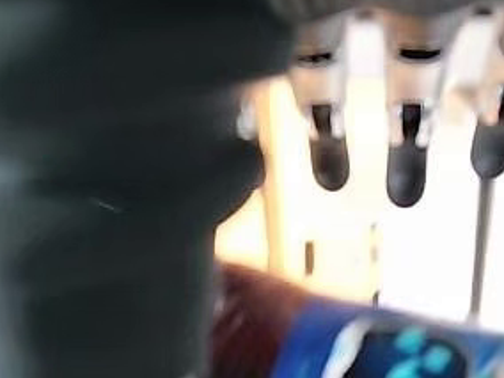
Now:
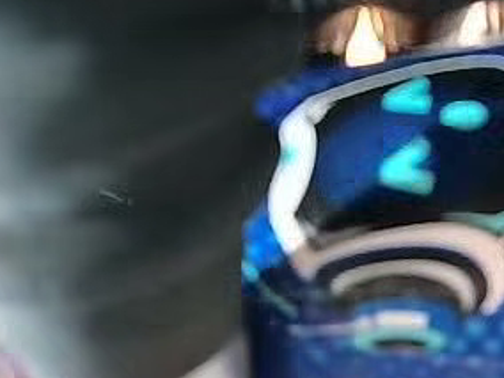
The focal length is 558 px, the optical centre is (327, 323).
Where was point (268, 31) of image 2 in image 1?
on the gripper
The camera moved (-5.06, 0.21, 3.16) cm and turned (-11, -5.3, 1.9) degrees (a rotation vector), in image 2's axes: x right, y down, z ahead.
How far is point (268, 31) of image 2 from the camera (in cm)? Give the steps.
Same point in image 1: it moves with the camera, so can't triangulate
Depth by eye ≈ 5.5 cm
